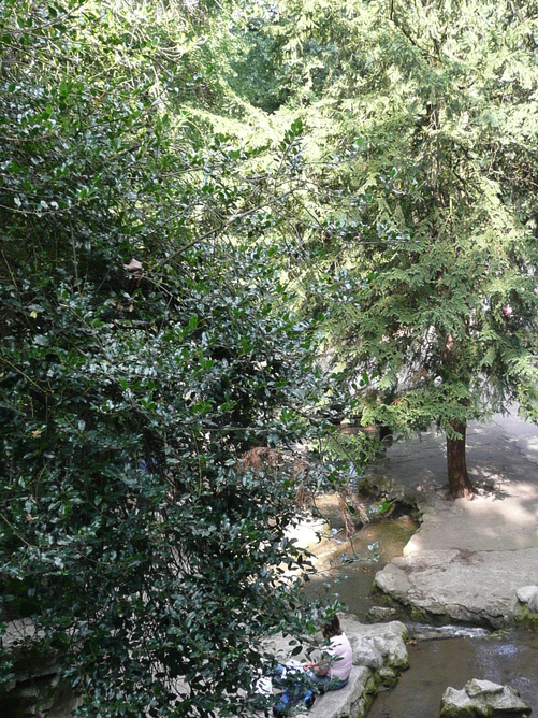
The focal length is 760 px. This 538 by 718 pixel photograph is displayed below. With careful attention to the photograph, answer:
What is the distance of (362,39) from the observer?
1163 centimetres

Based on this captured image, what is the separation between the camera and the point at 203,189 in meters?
3.97

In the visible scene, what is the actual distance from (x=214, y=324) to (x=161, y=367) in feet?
1.80

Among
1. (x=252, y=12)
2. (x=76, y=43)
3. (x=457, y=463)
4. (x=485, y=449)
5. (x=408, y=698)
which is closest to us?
(x=76, y=43)

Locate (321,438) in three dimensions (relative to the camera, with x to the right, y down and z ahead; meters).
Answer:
(0.28, 0.40, 3.92)

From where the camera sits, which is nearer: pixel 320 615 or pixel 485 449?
pixel 320 615

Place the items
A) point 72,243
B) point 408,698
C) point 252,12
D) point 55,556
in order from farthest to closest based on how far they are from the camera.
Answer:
point 408,698, point 252,12, point 72,243, point 55,556

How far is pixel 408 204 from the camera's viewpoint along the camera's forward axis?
12137mm

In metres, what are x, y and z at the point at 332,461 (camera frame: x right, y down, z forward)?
(0.33, 0.53, 3.94)

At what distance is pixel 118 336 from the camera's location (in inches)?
132

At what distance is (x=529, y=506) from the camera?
12635 millimetres

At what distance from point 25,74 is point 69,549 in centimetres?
240

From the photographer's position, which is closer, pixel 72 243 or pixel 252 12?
pixel 72 243

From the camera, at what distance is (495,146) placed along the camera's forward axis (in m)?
12.4

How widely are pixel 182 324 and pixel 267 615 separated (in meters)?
1.38

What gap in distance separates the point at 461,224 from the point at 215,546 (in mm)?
9420

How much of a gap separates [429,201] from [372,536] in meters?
5.80

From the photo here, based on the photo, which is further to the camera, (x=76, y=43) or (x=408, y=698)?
(x=408, y=698)

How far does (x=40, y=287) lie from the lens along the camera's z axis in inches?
138

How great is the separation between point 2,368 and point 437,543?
9.41 meters

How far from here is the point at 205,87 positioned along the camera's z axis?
6.83 meters

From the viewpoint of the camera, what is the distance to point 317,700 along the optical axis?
7.64 m

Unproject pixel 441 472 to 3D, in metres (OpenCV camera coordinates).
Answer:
(3.50, 2.27, 15.16)
